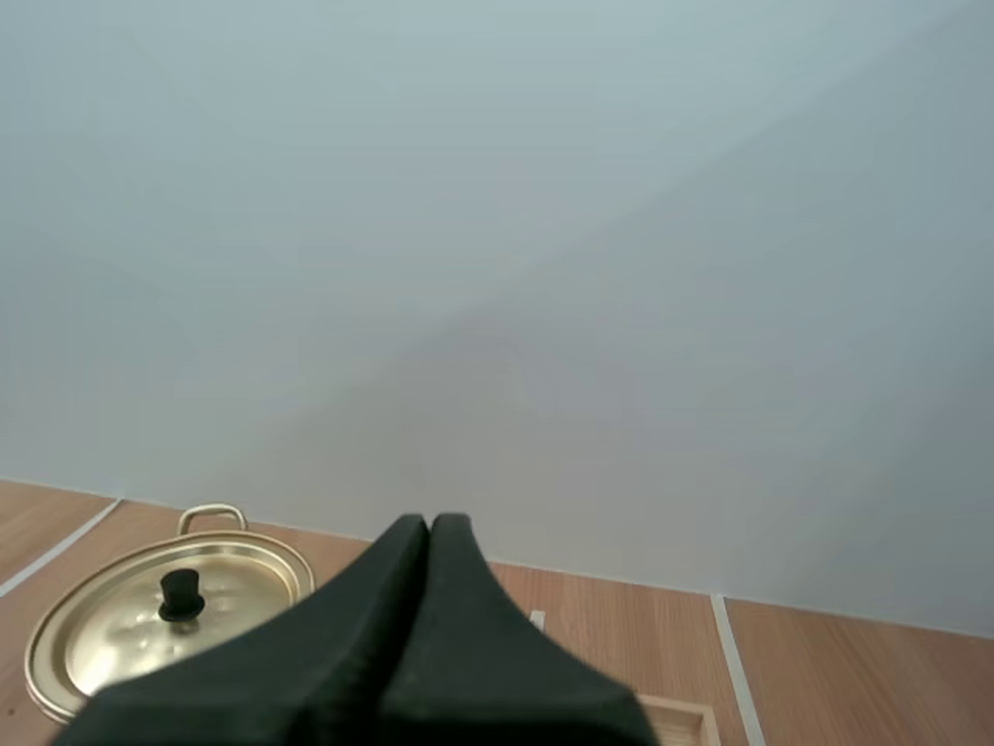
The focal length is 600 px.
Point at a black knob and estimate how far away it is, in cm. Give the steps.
Location: (184, 602)
Opposite edges: (181, 569), (181, 620)
Apparent span = 620 - 569 = 51 px
True span: about 3.2 cm
Depth = focal length * true span / apparent span = 600 * 3.2 / 51 = 37.6 cm
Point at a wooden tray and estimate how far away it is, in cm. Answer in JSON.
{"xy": [681, 723], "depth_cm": 41.9}
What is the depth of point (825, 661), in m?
0.50
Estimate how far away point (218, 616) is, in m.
0.40
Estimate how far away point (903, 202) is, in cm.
42.3
